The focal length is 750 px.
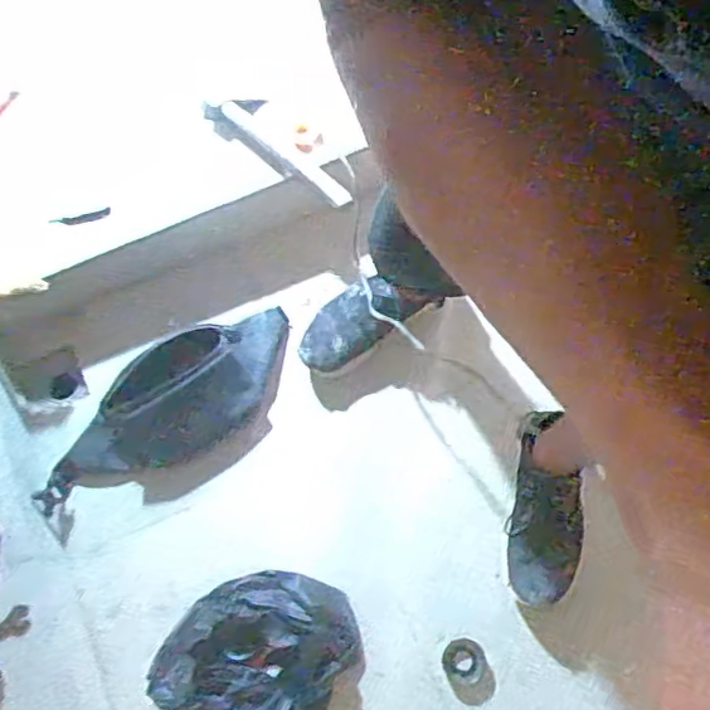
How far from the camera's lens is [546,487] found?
1.08m

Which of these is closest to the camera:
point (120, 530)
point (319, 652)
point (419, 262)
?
point (419, 262)

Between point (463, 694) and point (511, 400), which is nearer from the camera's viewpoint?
point (463, 694)

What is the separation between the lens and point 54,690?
3.279 ft

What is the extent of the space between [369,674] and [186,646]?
0.840 feet

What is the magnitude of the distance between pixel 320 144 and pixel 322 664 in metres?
0.81

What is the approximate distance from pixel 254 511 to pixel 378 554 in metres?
0.20

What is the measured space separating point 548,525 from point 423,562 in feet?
0.62

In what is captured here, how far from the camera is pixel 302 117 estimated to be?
1257 millimetres

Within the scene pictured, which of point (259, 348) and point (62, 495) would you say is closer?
point (62, 495)

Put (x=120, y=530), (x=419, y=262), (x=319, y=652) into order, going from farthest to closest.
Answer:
1. (x=120, y=530)
2. (x=319, y=652)
3. (x=419, y=262)

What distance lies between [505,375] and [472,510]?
22.0 centimetres

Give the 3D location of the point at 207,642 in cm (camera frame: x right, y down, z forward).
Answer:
(-20.1, 39.1, 101.8)

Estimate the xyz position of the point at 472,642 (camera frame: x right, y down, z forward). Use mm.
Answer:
(168, 411, 1071)

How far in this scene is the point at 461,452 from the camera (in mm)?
1172

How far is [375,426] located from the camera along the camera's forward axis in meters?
1.18

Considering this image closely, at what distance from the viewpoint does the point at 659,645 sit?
1039 millimetres

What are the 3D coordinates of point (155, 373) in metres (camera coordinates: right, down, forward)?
(-0.309, 0.028, 1.160)

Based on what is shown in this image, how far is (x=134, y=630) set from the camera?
3.579 ft

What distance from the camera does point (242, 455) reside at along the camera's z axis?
117.6cm

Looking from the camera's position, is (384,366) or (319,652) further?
(384,366)

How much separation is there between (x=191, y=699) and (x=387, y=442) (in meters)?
0.45

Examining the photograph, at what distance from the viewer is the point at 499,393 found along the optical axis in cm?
119.3
